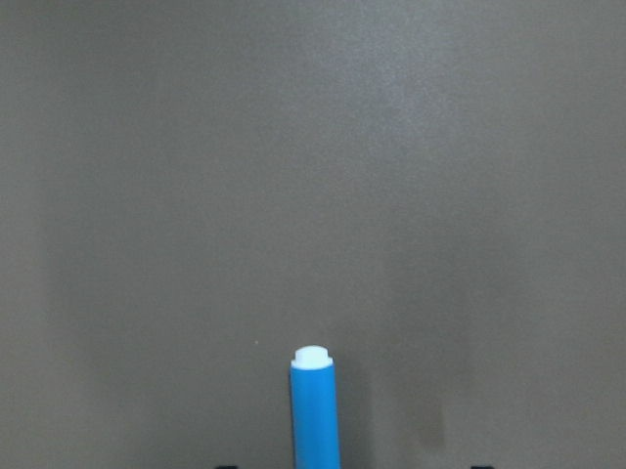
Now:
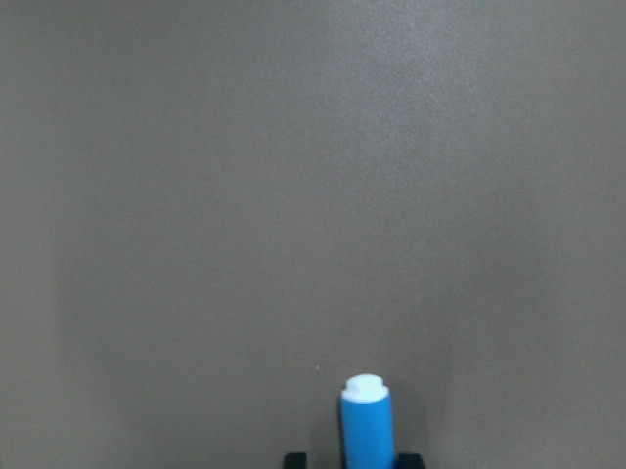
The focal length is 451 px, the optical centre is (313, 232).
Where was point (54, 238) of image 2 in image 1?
[20, 229]
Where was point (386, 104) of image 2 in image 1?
[315, 102]
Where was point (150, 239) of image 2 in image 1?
[105, 228]
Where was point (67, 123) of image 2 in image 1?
[30, 126]
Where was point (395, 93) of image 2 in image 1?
[323, 93]
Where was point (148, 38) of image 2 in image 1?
[102, 49]
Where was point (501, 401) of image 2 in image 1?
[420, 364]
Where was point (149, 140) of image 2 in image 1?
[104, 139]
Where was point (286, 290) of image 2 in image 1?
[227, 270]
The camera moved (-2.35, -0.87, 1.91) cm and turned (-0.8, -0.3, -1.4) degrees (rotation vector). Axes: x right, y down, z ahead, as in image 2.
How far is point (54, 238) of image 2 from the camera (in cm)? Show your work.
Match in image 1: (20, 229)
Lens distortion: small
Corrected for the turn = (20, 229) rotated by (0.8, 0.3, 1.4) degrees = (23, 216)
Shift in x = 23 - 54 = -31 px
Pixels from centre = 23 - 313 = -290 px
Depth = (focal length * move right - pixels from centre * move ahead) / shift = (451 * (-2.35) - (-290) * 1.91) / (-31) = (-1059.85 - (-553.9)) / (-31) = -505.95 / (-31) = 16.3 cm
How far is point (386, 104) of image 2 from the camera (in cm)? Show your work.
Match in image 1: (315, 102)
Lens distortion: small
Corrected for the turn = (315, 102) rotated by (0.8, 0.3, 1.4) degrees = (321, 95)
Shift in x = 321 - 386 = -65 px
Pixels from centre = 321 - 313 = 8 px
Depth = (focal length * move right - pixels from centre * move ahead) / shift = (451 * (-2.35) - 8 * 1.91) / (-65) = (-1059.85 - 15.28) / (-65) = -1075.13 / (-65) = 16.5 cm
